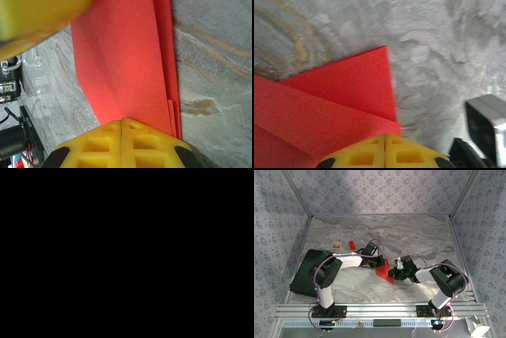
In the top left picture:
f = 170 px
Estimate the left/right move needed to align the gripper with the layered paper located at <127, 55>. Right 0.3 cm
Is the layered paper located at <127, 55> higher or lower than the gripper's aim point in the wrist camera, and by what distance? Up 3.9 cm
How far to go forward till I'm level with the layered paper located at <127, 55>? 0.9 cm
